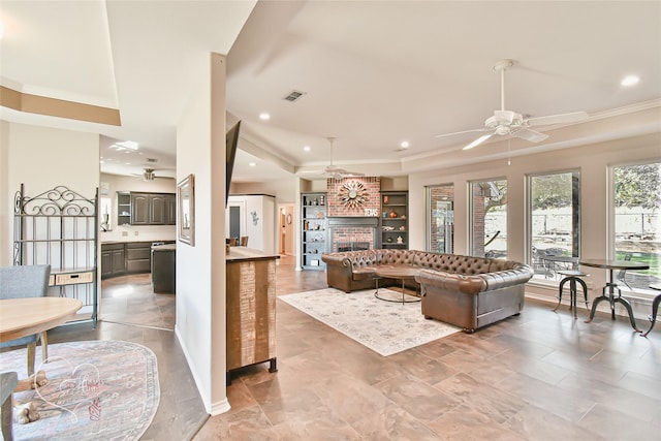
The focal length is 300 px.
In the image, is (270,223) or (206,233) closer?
(206,233)

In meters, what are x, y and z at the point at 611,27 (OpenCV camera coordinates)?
(2.30, -1.58, 2.47)

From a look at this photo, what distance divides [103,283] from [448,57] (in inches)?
314

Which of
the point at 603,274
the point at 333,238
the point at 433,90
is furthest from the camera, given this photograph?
the point at 333,238

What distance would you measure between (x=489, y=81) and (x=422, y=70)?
852 mm

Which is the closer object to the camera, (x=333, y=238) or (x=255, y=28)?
(x=255, y=28)

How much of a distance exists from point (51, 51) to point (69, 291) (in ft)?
10.3

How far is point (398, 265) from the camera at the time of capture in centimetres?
660

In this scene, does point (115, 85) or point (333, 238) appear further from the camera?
point (333, 238)

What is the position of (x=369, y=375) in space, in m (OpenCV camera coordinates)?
(0.36, 1.45, 2.83)

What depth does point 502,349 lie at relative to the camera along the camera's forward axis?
3400 mm

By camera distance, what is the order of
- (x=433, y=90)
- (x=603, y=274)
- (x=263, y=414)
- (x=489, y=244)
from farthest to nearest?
(x=489, y=244) > (x=603, y=274) > (x=433, y=90) > (x=263, y=414)

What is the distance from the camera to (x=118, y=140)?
4781 millimetres

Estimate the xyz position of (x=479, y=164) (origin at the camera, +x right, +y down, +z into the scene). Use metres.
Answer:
(3.23, -1.21, 6.53)

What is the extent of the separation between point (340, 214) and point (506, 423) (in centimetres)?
679

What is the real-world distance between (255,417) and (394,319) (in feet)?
8.66

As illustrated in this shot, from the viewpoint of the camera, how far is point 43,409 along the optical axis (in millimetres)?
2264

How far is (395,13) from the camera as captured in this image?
7.45 ft

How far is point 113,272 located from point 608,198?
10.3 meters

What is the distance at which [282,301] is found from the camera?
18.0 feet

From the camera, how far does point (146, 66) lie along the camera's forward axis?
2512mm

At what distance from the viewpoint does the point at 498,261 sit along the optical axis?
5.27m

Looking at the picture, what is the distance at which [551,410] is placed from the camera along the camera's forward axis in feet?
7.55
